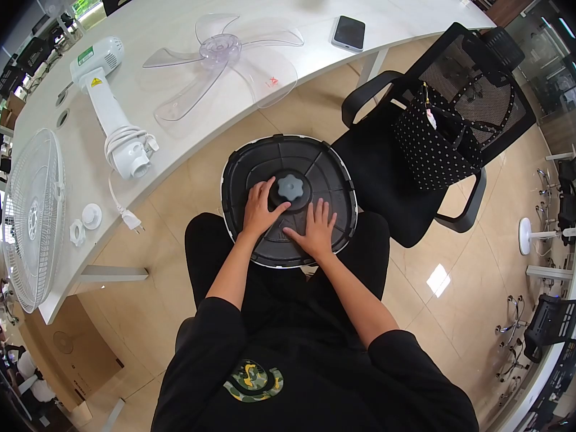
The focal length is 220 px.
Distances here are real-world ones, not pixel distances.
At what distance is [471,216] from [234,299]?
0.75 metres

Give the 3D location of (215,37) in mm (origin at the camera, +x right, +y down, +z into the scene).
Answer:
(-165, -396, 351)

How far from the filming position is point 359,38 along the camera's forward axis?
42.2 cm

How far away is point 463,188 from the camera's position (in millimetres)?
1328

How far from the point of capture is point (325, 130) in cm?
120.5

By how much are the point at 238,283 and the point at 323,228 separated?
28.7cm

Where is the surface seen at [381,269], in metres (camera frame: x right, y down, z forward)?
(0.278, 0.159, 0.601)

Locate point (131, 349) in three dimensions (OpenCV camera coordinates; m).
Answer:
(-1.028, 0.850, 0.960)

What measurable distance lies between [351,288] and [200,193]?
0.96m

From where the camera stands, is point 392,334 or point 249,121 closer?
point 392,334

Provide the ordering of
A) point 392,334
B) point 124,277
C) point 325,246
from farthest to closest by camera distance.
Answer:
point 124,277 > point 325,246 > point 392,334

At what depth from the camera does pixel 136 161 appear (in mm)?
284

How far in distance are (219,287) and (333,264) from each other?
0.27 metres

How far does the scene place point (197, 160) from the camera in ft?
3.78

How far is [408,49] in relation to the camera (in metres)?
1.27

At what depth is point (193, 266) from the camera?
0.58 m

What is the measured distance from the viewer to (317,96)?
4.142 feet

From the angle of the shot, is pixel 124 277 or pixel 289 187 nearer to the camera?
pixel 289 187

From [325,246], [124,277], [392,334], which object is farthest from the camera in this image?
[124,277]

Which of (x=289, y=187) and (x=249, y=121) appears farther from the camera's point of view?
(x=249, y=121)

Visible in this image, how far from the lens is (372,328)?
1.192 feet

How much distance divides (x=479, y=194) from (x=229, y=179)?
85.1cm

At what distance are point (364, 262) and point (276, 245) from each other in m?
0.27
